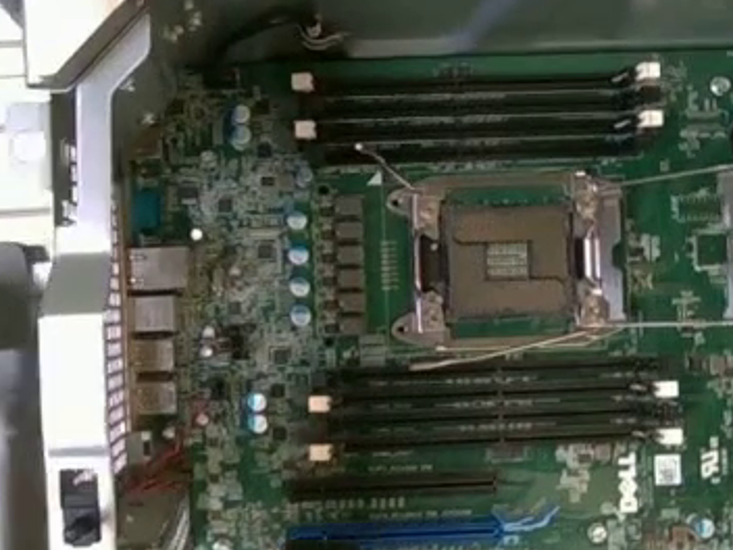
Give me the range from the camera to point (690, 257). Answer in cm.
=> 37.9
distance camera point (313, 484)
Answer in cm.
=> 35.1
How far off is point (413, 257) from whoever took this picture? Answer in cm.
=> 36.3
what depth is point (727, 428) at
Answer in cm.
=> 37.8
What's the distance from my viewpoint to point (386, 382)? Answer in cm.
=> 36.0
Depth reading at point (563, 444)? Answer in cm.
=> 36.9
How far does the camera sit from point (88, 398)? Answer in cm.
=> 19.9
